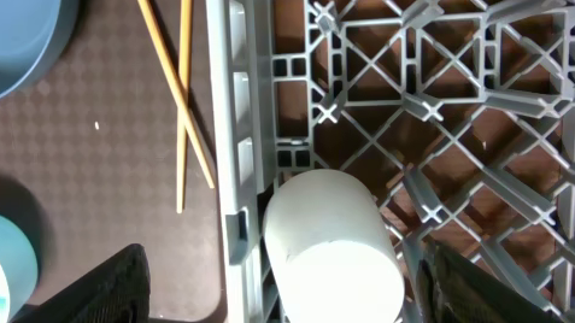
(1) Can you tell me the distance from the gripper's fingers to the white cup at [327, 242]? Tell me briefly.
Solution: My estimate: 8.9 cm.
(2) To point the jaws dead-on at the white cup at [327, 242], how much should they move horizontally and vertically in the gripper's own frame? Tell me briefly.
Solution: Move 2.3 cm to the right and 4.9 cm down.
